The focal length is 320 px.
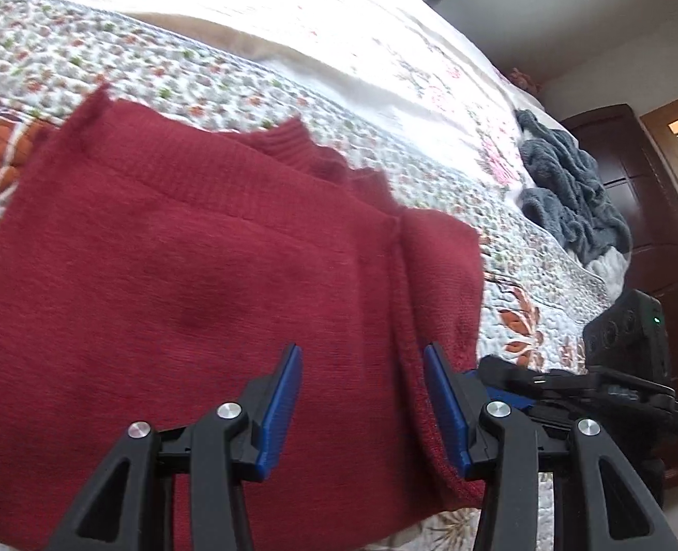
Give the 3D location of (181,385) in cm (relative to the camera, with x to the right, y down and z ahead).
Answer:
(-8.1, 5.6, 14.1)

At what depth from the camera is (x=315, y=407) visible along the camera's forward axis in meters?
0.181

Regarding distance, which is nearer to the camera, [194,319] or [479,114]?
[194,319]

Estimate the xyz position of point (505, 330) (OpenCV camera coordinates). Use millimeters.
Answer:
(217, 74, 372)

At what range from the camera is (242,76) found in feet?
0.846

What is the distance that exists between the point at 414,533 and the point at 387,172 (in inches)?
14.64

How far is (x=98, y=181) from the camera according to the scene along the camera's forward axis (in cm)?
13.8

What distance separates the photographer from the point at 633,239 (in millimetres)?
869

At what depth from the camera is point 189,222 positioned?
17.2 cm

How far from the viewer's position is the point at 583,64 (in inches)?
46.37

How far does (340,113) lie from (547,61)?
6.198 ft

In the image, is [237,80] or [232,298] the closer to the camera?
[232,298]

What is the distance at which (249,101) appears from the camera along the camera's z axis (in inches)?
9.89

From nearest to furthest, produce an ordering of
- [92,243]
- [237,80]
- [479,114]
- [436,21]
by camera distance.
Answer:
[92,243]
[237,80]
[479,114]
[436,21]

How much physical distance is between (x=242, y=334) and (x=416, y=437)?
148 mm

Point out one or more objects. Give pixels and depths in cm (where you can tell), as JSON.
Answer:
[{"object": "grey blanket", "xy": [570, 190], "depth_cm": 70.5}, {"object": "dark wooden headboard", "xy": [642, 205]}, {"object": "red sweater", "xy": [182, 288], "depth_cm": 15.7}]

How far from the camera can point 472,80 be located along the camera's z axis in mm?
691

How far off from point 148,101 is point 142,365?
200 millimetres
